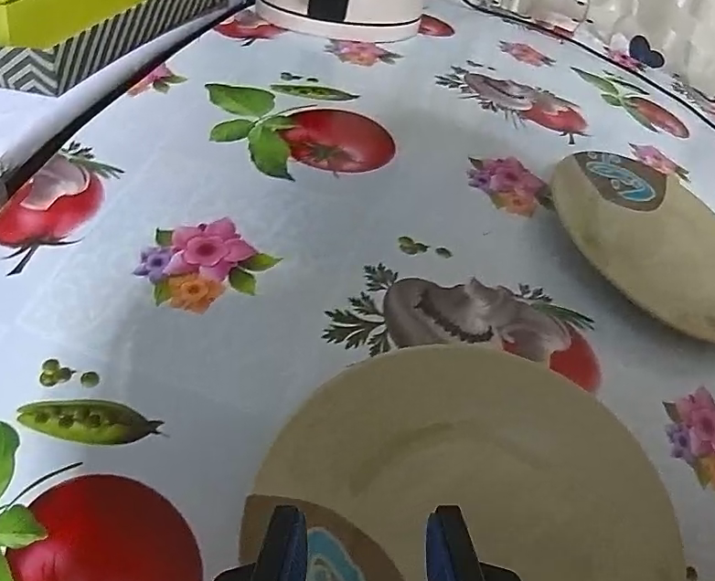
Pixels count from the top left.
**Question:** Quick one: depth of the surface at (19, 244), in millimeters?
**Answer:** 226

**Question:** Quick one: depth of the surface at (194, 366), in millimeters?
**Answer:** 200

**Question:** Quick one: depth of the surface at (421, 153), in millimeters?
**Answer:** 318

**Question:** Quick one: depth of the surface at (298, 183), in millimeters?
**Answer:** 280

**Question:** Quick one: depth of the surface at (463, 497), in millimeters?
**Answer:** 173

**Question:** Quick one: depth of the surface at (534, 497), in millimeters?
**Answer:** 176

